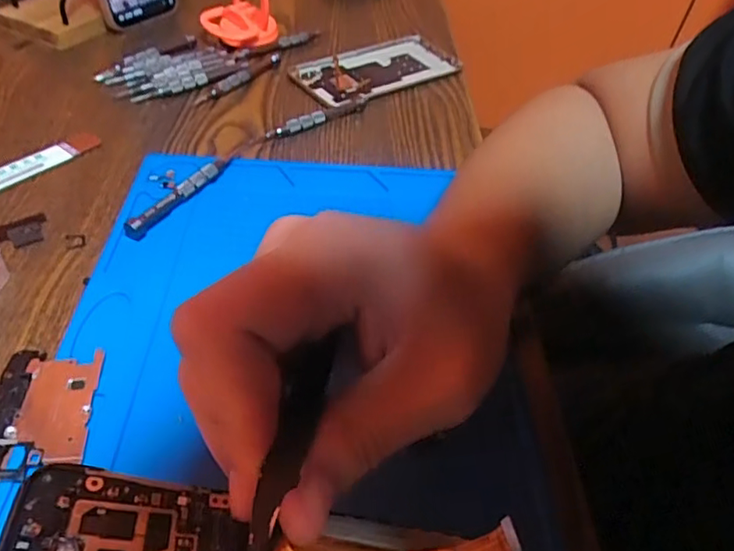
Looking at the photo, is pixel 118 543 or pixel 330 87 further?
pixel 330 87

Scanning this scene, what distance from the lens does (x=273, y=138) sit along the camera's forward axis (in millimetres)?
420

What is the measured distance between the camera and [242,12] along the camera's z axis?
52.6cm

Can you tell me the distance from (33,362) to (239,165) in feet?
0.607

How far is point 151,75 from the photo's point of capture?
46.9 centimetres

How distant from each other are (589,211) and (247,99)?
294mm

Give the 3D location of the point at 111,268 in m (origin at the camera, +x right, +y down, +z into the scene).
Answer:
(-0.144, -0.004, 0.317)

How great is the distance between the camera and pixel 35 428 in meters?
0.244

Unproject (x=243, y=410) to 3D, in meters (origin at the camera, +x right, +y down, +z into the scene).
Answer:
(-0.028, 0.031, 0.128)

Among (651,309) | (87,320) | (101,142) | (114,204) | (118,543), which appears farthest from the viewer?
(651,309)

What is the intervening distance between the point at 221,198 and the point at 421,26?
0.514 meters

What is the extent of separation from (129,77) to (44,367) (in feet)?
0.953

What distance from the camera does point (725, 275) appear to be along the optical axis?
0.598m

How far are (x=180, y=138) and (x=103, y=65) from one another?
12.5cm

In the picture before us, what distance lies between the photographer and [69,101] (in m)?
0.436

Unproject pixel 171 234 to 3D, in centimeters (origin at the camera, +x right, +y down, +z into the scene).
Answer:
(-11.8, -2.5, 34.0)

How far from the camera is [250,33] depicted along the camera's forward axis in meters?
0.519

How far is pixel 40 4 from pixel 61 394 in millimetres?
413

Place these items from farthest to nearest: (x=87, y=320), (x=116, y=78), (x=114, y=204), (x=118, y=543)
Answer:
(x=116, y=78), (x=114, y=204), (x=87, y=320), (x=118, y=543)

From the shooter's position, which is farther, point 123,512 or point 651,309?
point 651,309

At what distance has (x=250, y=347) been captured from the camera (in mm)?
129

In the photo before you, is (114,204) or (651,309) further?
(651,309)

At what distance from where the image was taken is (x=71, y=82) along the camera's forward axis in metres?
0.457
